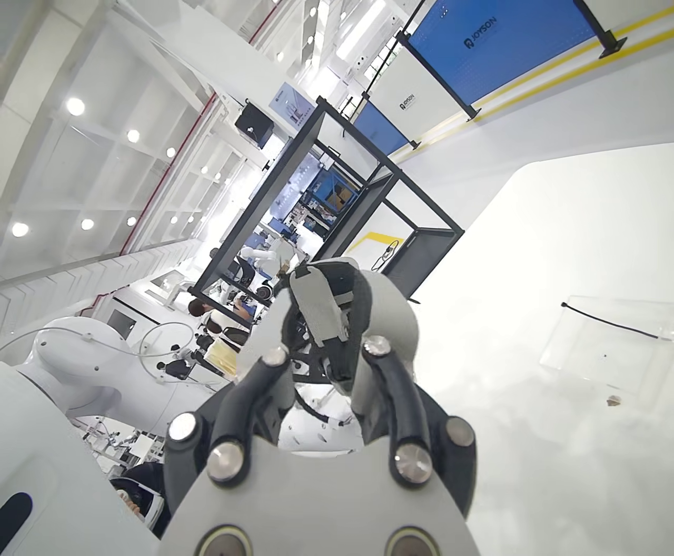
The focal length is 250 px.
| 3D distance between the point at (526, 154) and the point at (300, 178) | 2.89 m. |
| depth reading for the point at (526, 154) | 1.56 m. |
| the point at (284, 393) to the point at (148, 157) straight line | 4.72 m. |
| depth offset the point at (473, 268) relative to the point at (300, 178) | -3.28 m. |
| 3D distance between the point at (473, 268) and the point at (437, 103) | 3.00 m. |
